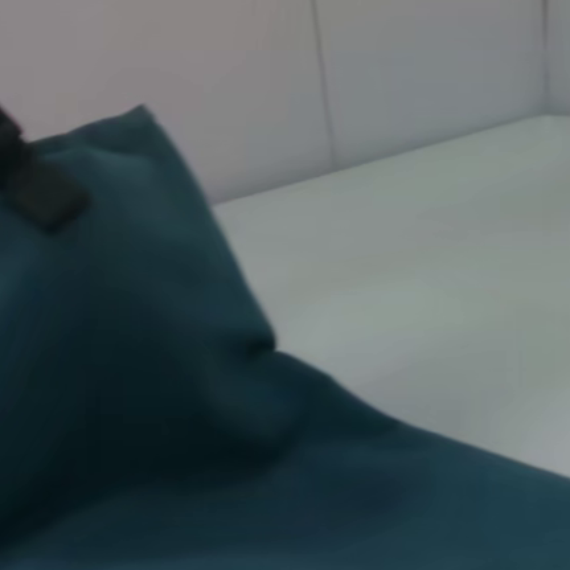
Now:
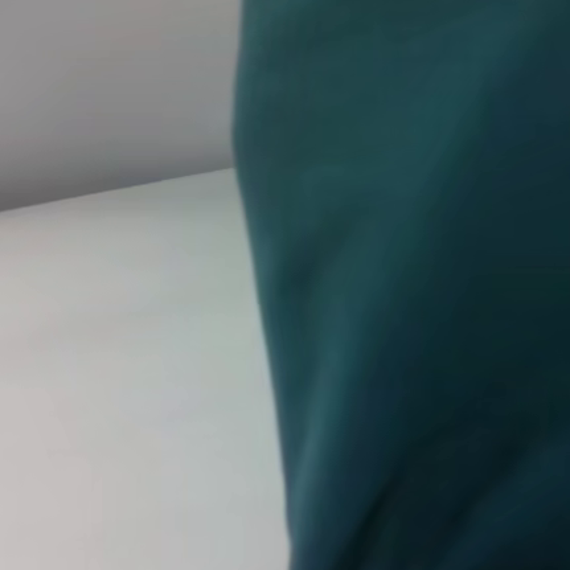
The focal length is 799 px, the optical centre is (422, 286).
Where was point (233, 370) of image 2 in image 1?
out of view
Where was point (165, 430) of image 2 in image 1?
out of view
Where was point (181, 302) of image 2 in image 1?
out of view
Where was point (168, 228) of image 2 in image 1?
out of view
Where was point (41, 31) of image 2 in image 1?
out of view
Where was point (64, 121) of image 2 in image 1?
out of view
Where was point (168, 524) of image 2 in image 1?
out of view
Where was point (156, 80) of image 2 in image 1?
out of view
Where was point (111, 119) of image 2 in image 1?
out of view
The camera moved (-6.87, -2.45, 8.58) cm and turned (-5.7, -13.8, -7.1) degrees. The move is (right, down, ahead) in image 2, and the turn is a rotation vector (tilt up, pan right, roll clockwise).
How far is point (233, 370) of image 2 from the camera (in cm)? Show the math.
Match in image 1: out of view, so can't triangulate
Estimated depth ≈ 37.9 cm
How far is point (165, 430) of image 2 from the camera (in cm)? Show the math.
Match in image 1: out of view, so can't triangulate
Estimated depth ≈ 33.8 cm
